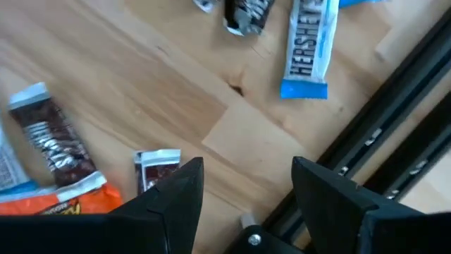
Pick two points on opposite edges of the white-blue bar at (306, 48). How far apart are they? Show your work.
Real size ≈ 3.0 cm
Edges: (286, 46), (331, 52)
Size in the image = √((331 - 286)² + (52 - 46)²) = 45 px
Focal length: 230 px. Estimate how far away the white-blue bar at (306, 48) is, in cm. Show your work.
Depth = focal length × real size / size in the image = 230 × 3.0 / 45 = 15.3 cm
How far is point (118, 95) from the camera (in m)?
0.153
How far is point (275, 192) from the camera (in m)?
0.195
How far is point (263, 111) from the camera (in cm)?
17.3
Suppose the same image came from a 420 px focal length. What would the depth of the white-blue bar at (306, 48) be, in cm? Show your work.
Depth = focal length × real size / size in the image = 420 × 3.0 / 45 = 28.0 cm
